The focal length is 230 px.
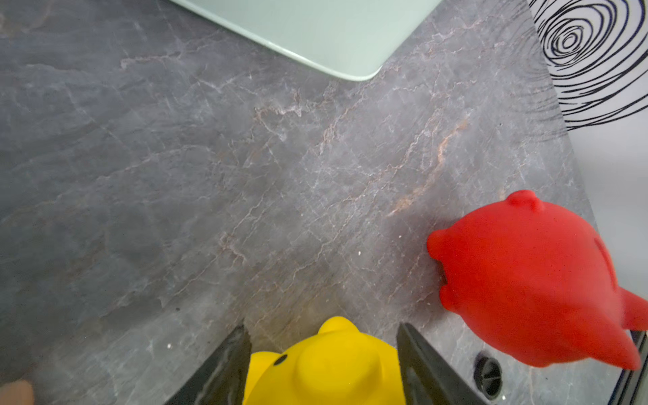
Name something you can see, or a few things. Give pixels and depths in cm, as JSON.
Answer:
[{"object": "red pig", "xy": [526, 280], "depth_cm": 15.0}]

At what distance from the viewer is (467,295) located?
0.180 metres

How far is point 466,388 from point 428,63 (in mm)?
289

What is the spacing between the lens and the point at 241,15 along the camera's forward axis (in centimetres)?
13.7

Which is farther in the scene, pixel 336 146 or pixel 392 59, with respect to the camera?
pixel 392 59

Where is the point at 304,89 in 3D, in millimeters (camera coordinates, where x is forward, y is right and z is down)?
(186, -14, -88)

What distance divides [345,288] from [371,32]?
0.553ft

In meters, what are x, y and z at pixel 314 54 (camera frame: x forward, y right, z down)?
(0.160, -0.006, -0.099)

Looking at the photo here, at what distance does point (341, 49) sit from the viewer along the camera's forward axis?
0.512 feet

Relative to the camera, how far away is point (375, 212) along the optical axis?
0.201m

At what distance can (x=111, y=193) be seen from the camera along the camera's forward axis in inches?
4.96

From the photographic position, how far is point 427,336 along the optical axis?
0.207 metres

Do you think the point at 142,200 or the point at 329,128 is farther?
the point at 329,128

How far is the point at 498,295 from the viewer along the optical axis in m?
0.160

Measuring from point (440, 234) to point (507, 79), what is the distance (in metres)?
0.277

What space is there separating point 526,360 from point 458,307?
0.051 m

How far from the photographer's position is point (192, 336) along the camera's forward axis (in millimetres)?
133

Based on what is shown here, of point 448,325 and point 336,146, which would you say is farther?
point 448,325
